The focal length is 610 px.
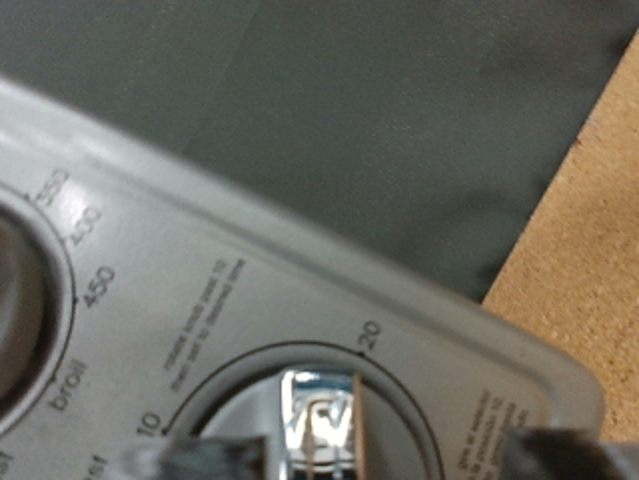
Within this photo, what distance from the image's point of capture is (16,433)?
0.281 feet

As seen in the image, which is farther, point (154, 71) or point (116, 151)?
point (154, 71)

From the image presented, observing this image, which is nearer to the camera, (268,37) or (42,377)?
(42,377)

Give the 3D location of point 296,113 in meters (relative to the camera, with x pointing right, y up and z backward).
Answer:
(-0.021, 0.078, -0.377)

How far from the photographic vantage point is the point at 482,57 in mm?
378

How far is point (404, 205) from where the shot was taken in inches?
14.96

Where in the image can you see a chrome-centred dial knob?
(320,421)

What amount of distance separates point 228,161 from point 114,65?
89 mm

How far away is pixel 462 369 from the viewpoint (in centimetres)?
9.8

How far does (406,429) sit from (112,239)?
53 millimetres

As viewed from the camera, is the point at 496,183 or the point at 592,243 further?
the point at 496,183

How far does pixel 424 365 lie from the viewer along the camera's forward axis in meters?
0.097

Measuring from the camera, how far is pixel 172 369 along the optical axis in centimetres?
9.0

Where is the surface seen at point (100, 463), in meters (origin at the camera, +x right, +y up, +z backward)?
(-0.032, -0.031, -0.086)

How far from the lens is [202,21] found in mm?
374

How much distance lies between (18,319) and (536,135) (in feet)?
1.143

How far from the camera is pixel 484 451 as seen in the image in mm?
96

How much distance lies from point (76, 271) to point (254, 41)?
1.015 ft
